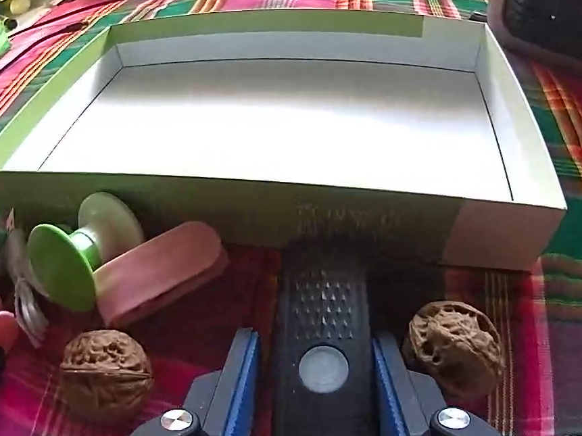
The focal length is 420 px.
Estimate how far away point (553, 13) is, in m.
0.206
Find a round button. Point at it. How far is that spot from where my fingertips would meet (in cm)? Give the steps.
Where the fingertips would meet: at (313, 350), depth ≈ 12.9 cm
Round button: at (325, 369), depth ≈ 10.1 cm
Forward = object depth − fingertip depth = 10.1 − 12.9 = -2.8 cm
Right of the fingertips ≈ 0.3 cm
Down from the fingertips ≈ -0.3 cm
Distance = √(forward² + right² + down²) = √((-2.8)² + 0.3² + (-0.3)²) = 2.8 cm
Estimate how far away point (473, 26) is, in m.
0.200
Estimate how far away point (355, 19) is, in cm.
21.2
